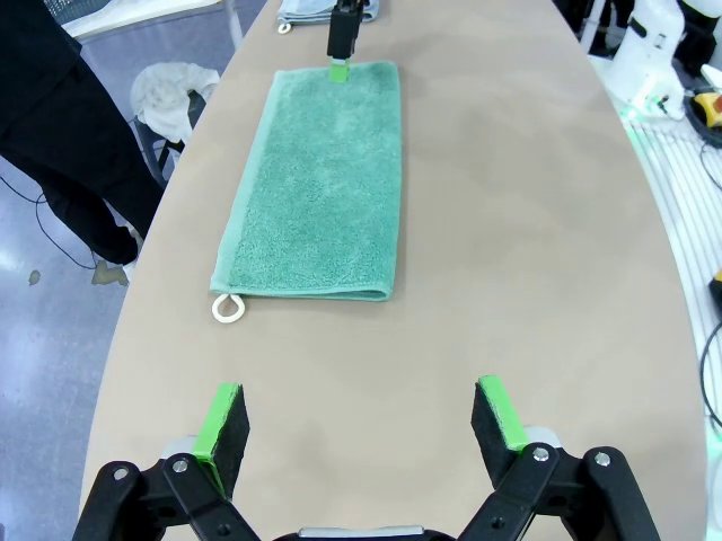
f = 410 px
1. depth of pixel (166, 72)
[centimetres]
Approximately 119.4 centimetres.
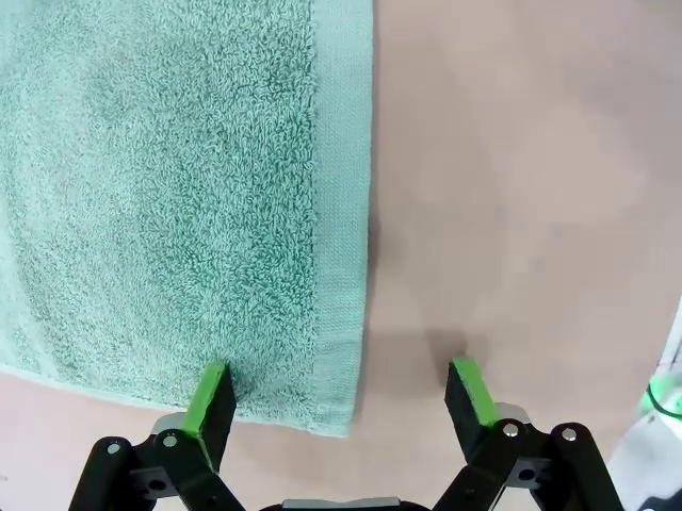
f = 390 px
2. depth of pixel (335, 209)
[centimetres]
Approximately 12.4 centimetres.
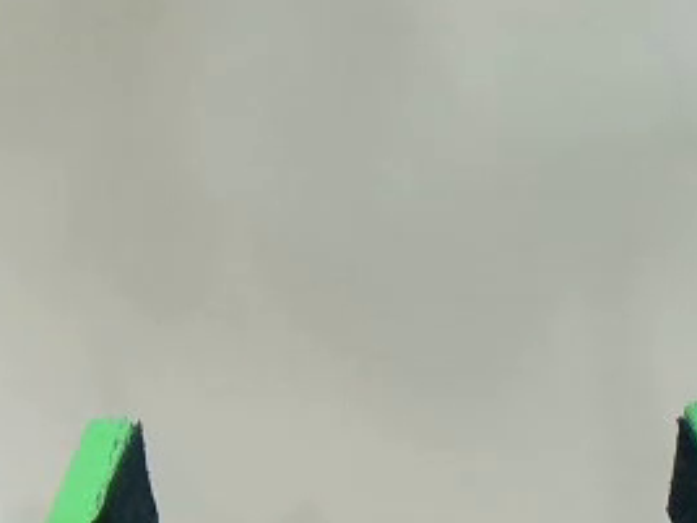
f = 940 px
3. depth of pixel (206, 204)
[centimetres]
Approximately 38.0 centimetres.
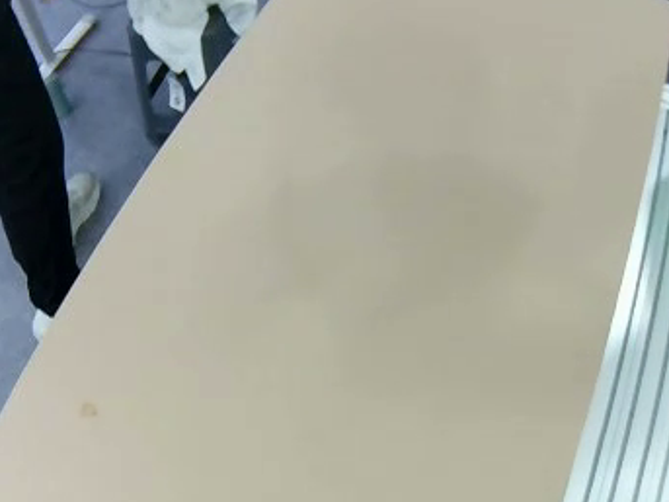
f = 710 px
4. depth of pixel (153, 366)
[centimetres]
Approximately 74.9 centimetres.
